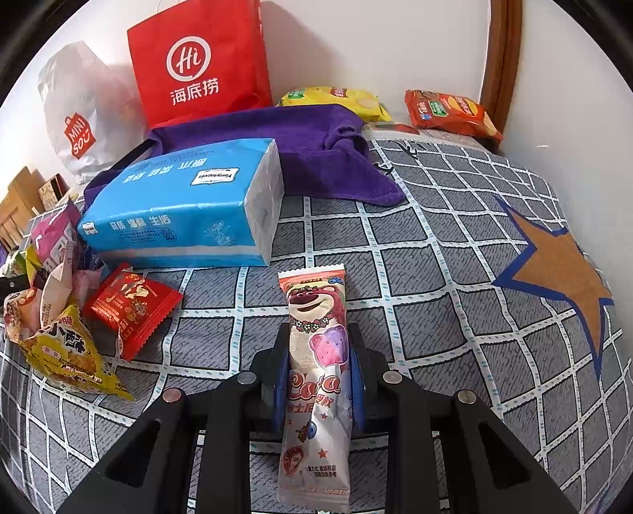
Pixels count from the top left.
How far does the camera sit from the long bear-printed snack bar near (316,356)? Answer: Approximately 9.1 cm.
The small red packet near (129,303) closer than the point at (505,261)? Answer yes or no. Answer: Yes.
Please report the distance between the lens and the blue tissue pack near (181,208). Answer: Approximately 11.6 cm.
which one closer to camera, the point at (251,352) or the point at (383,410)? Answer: The point at (383,410).
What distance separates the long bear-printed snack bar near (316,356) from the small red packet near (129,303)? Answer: Approximately 11.2 cm.
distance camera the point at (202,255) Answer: Approximately 14.5 cm.
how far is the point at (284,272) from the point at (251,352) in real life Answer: Approximately 4.7 cm.
